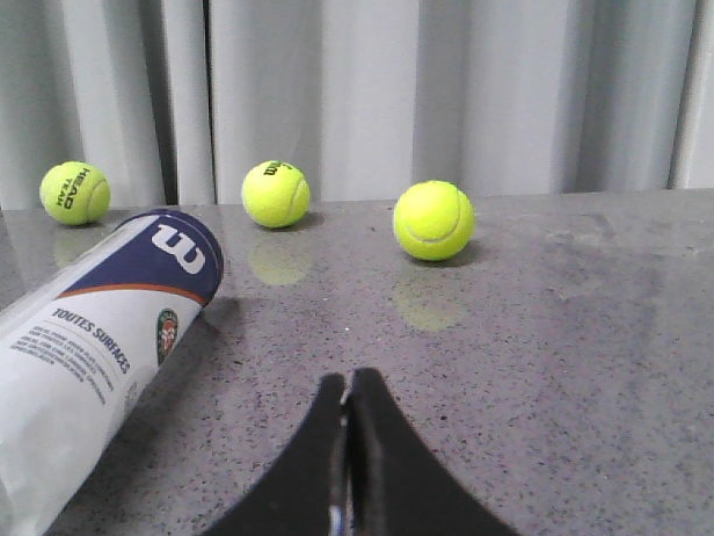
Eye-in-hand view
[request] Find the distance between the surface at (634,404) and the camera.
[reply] 287 mm.
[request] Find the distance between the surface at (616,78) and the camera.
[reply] 647 mm.
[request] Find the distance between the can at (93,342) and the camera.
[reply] 239 mm.
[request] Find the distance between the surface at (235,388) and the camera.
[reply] 311 mm.
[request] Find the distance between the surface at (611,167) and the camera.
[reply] 683 mm.
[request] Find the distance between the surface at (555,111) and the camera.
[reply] 639 mm.
